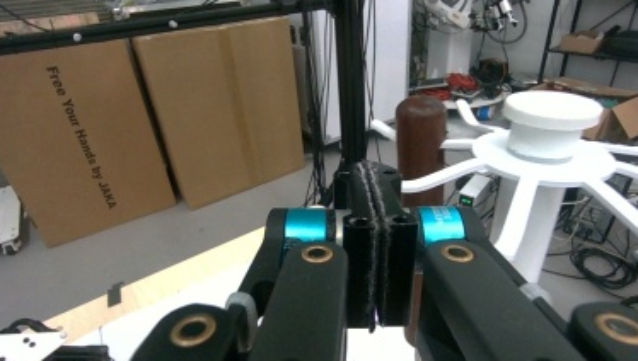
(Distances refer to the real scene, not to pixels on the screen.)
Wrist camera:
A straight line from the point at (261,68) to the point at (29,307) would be 4.8 feet long.
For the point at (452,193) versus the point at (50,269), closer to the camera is the point at (50,269).
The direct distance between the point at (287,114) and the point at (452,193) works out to 3.4 feet.
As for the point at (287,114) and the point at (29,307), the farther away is the point at (287,114).
